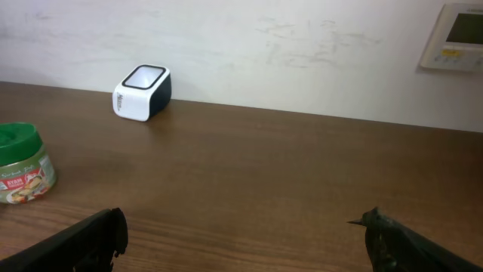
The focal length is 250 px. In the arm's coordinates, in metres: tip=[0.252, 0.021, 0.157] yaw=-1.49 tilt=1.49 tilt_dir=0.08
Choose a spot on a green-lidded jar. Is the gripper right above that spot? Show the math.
Green-lidded jar: at (27, 173)
Going straight down, the gripper lands: below the image
Offset right in the image ≈ -0.253 m
Offset up in the image ≈ 0.166 m
Image right, in the arm's axes = (cos(yaw), sin(yaw)) = (cos(-1.49), sin(-1.49)) = (0.081, -0.997)
Image up, in the arm's axes = (-sin(yaw), cos(yaw)) = (0.997, 0.081)
Move = offset right · image right + offset up · image up = -0.253 · (0.081, -0.997) + 0.166 · (0.997, 0.081) = (0.145, 0.266) m
New position = tip + move = (0.252, 0.021) + (0.145, 0.266) = (0.397, 0.287) m
Distance to move = √(0.145² + 0.266²) = 0.303 m
Lined up (within 0.02 m)? 0.303 ≥ 0.02, so no
